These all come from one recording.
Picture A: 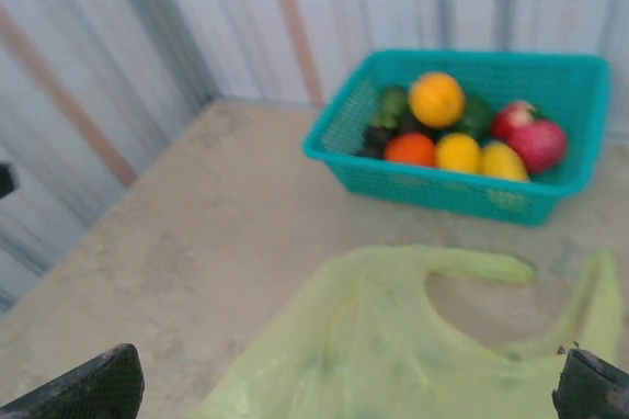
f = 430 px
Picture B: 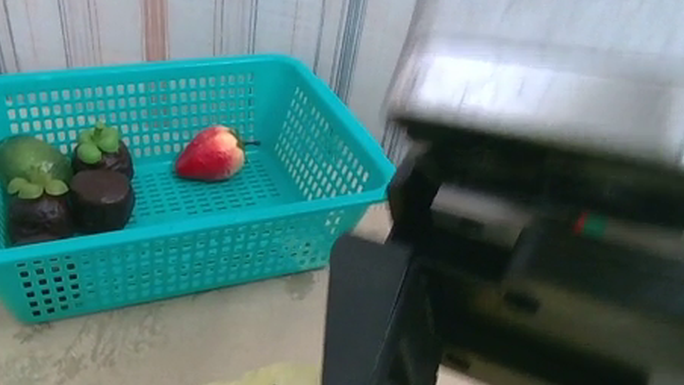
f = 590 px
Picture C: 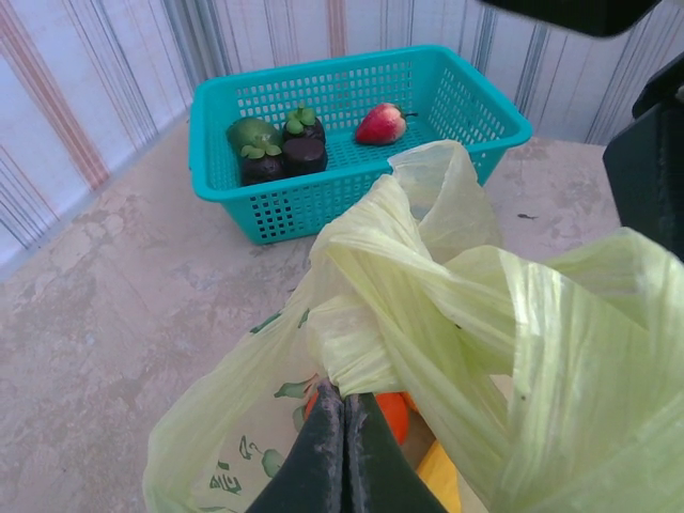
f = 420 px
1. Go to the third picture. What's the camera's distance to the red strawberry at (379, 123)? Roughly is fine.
574 mm or so.
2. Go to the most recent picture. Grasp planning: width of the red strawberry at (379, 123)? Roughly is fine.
55 mm wide.
